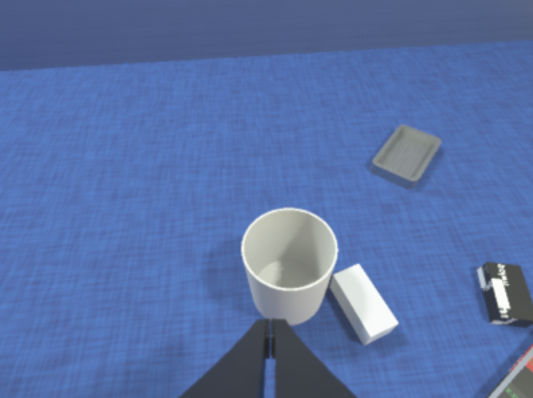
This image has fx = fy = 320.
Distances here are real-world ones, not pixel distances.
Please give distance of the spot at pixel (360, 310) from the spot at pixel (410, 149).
Approx. 28.3 cm.
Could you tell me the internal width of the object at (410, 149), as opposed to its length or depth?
Approx. 5.4 cm.
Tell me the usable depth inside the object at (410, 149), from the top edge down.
Approx. 1.1 cm.
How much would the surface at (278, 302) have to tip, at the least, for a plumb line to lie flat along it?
Approx. 1°.
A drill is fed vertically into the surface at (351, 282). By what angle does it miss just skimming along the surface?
Approx. 90°.
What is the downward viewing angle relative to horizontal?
Approx. 50°.
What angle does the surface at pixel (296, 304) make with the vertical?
Approx. 1°.
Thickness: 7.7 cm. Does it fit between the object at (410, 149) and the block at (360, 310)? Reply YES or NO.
YES.
